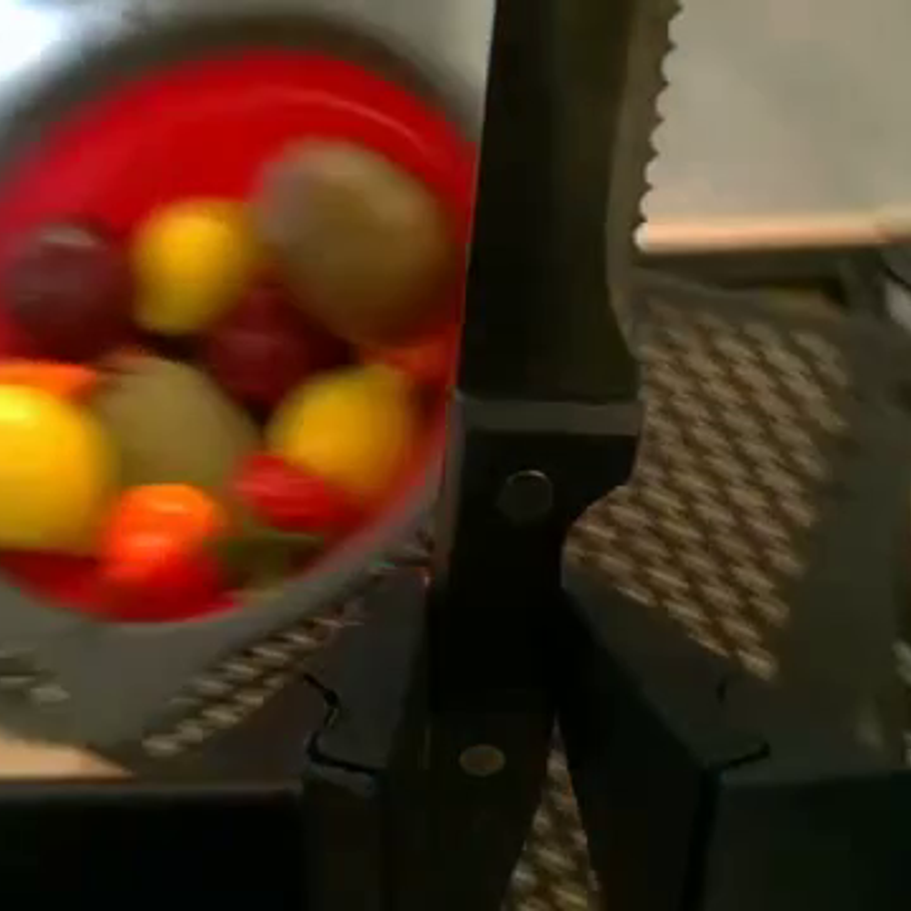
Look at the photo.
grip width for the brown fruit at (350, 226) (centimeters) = 4.8
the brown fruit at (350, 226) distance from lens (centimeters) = 22.9
